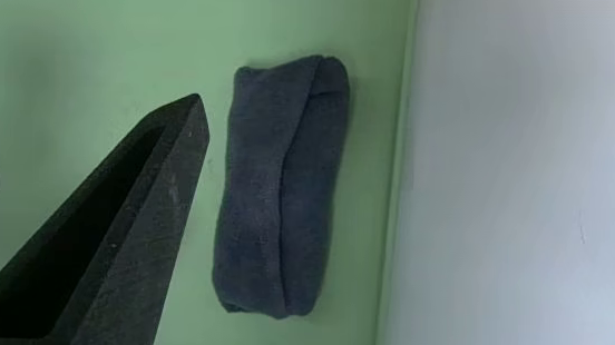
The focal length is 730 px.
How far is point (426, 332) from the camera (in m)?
0.35
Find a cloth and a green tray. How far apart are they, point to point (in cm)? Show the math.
Cloth: at (290, 97), depth ≈ 33.3 cm
Green tray: at (47, 10), depth ≈ 43.0 cm
Gap across the image ≈ 17.3 cm
Depth gap = 43.0 - 33.3 = 9.7 cm
Distance = √(gap across the image² + depth gap²) = √(17.3² + 9.7²) = 19.8 cm
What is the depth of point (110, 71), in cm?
41.3
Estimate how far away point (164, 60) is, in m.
0.41
